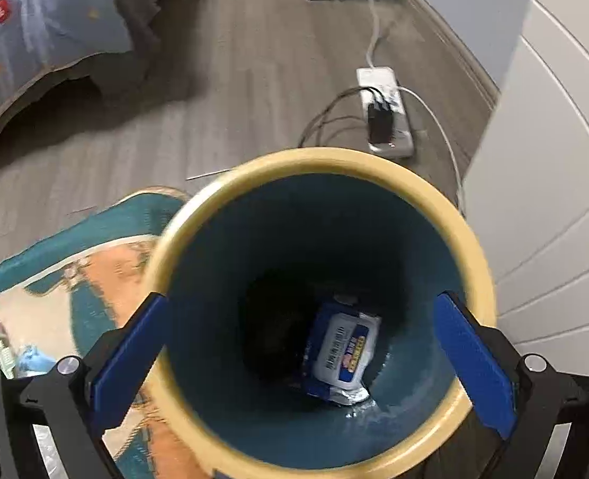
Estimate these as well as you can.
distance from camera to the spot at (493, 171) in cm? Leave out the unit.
34.6

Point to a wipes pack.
(342, 351)

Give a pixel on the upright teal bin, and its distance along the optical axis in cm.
(474, 264), 19.9 cm

